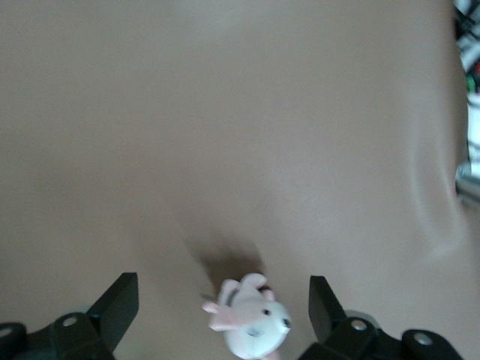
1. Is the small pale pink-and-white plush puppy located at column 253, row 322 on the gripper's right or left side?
Going by the photo, right.
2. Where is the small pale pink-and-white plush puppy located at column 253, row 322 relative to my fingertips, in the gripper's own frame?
Shift 2.9 centimetres to the right, 19.7 centimetres down and 30.3 centimetres forward.
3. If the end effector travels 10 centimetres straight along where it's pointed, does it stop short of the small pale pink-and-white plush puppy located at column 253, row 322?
Yes.
